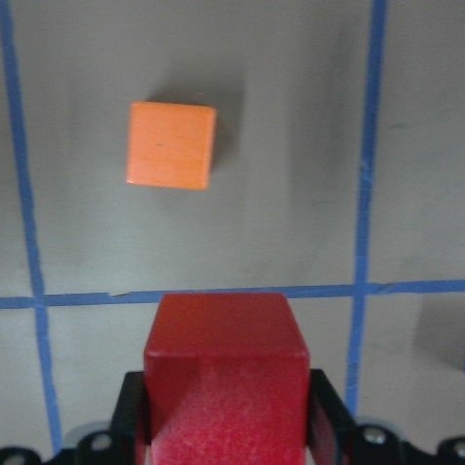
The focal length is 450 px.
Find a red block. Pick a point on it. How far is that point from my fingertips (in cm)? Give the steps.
Where the fingertips would meet: pixel (223, 394), depth ≈ 16.0 cm
Red block: pixel (228, 354), depth ≈ 13.9 cm
Ahead = object depth − fingertip depth = 13.9 − 16.0 = -2.1 cm
Right of the fingertips ≈ 0.0 cm
Down from the fingertips ≈ -2.0 cm
Straight-line distance = √(ahead² + right² + down²) = √((-2.1)² + 0.0² + (-2.0)²) = 2.9 cm
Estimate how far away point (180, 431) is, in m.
0.143
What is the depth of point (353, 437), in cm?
11.1
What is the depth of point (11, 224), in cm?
33.5
